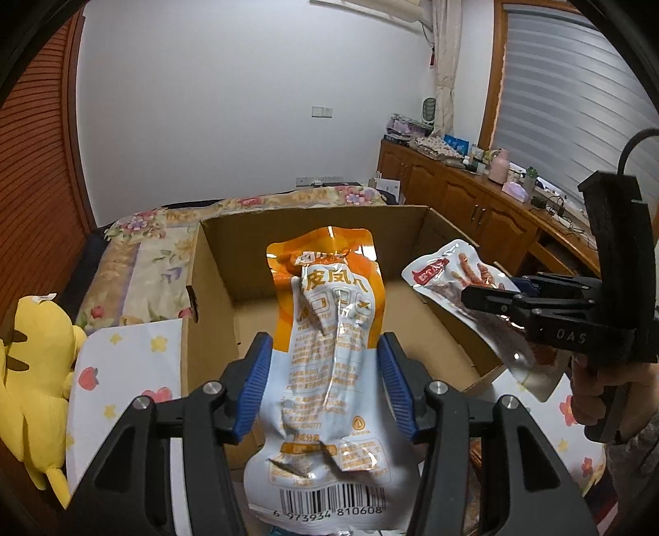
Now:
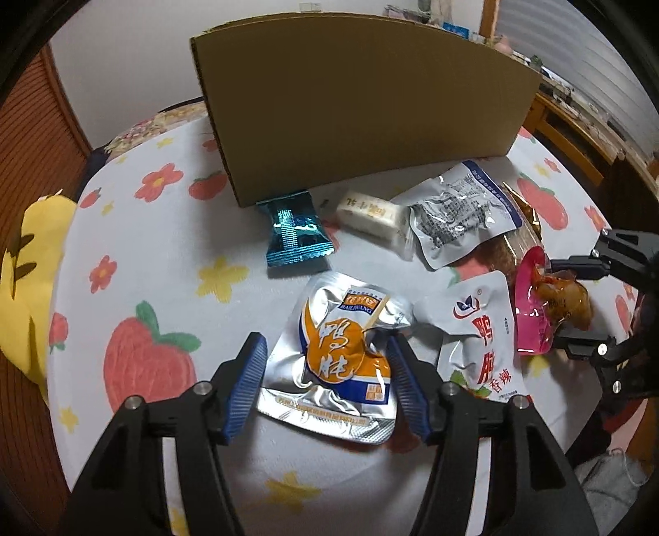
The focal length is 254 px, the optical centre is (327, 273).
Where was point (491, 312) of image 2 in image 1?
out of view
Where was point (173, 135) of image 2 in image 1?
[166, 334]
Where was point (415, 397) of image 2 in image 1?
on the gripper
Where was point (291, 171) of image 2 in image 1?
hidden
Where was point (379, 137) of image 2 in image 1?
hidden
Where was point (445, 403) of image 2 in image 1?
on the gripper
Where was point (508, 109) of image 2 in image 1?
[501, 371]
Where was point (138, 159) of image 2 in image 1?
[132, 353]
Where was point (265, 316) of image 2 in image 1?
out of view
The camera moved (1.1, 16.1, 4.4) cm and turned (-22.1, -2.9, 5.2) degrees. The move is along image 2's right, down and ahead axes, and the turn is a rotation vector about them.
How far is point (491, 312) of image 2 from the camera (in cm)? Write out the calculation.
Same point in image 1: out of view, so can't triangulate
Depth: about 12.0 cm
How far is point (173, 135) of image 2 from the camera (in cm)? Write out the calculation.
Same point in image 1: (166, 334)
Lens distortion: too large to triangulate
Depth: about 24.0 cm
